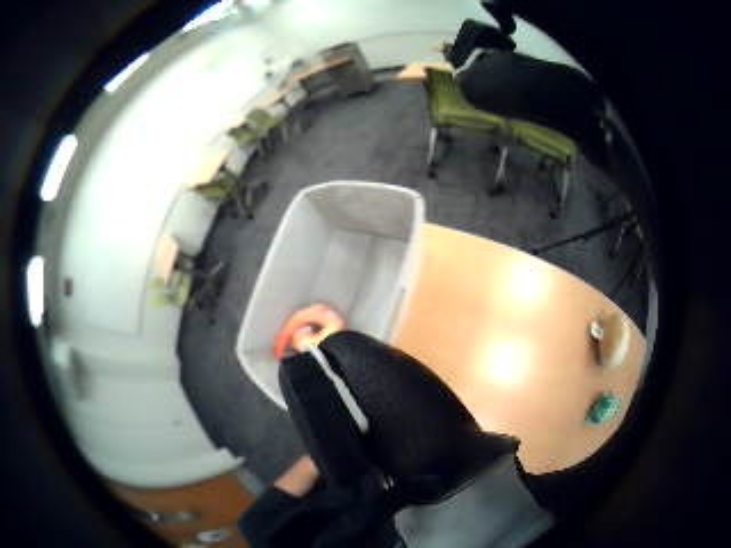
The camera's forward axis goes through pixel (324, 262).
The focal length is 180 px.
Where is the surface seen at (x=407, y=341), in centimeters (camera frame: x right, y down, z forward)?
(17.3, 16.6, 33.0)

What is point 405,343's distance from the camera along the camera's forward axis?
33.1 cm

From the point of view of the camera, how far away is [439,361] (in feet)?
0.934

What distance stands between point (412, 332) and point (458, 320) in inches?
3.83

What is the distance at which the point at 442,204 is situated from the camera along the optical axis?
3.464ft

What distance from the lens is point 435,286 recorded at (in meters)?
0.333

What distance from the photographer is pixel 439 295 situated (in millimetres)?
324

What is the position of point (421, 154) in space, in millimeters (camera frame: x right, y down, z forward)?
(819, -920, 1237)

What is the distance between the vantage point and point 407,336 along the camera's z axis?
0.333 m

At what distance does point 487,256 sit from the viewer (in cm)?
28.8

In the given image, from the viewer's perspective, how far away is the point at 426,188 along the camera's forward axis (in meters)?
1.142

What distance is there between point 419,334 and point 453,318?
0.255 ft

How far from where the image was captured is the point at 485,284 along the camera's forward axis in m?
0.279

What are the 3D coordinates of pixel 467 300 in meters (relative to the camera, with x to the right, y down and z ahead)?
(0.287, 0.077, 0.292)

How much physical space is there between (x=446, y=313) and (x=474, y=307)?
5.9 cm
